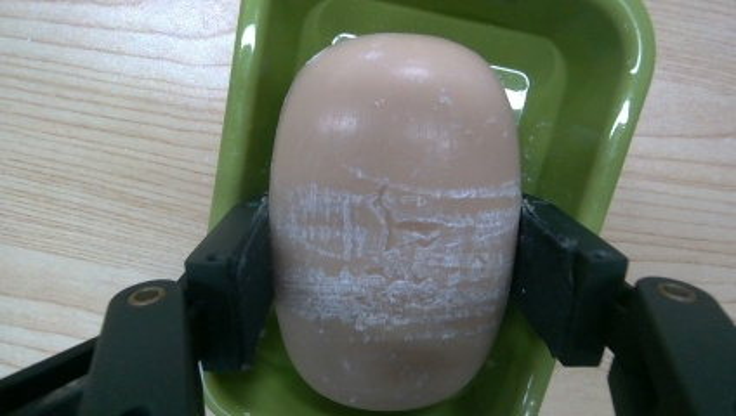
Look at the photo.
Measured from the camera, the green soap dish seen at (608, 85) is 9 centimetres away.
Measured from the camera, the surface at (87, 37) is 12 centimetres away.
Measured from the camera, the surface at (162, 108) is 12 centimetres away.
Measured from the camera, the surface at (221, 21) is 11 centimetres away.
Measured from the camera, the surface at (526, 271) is 8 centimetres away.
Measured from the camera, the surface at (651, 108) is 12 centimetres away.
